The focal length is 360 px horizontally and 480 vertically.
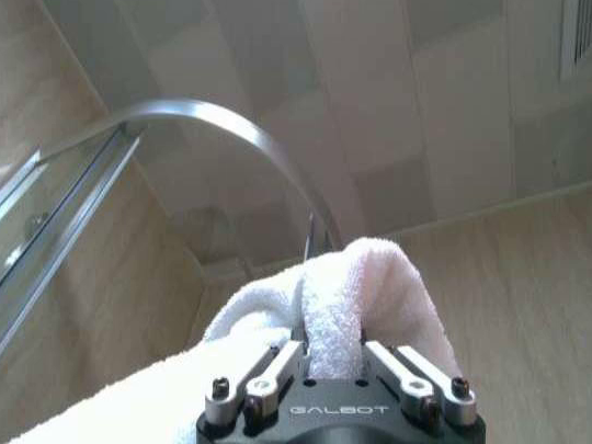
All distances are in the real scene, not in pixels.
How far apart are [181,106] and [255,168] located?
0.546m

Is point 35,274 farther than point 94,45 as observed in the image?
No

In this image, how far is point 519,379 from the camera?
1071 mm

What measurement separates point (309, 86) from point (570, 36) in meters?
0.866

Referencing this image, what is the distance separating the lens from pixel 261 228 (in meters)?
1.721

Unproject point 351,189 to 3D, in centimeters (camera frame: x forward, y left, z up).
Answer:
(151.7, -23.8, 10.6)

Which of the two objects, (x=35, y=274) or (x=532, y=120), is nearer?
(x=35, y=274)

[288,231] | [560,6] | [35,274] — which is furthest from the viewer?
[288,231]

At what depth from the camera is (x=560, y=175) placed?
1356 millimetres

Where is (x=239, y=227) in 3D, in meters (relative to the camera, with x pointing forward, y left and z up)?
(1.728, 0.269, -0.019)

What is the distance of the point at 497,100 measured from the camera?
1.248m

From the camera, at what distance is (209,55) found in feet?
4.326

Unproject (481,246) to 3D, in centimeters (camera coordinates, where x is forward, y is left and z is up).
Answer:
(139.9, -74.7, -7.2)

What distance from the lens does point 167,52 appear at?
1.334 meters

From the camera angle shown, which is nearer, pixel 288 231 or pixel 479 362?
pixel 479 362

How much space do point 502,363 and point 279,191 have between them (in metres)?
0.991

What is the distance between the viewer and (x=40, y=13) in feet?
4.305

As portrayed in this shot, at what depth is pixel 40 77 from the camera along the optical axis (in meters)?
1.321

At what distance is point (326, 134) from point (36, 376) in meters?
1.142

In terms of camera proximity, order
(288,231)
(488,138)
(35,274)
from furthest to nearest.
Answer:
(288,231) > (488,138) > (35,274)

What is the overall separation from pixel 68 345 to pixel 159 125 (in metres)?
0.701

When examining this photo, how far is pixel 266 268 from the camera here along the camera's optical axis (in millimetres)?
1793

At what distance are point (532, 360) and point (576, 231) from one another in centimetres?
46.1
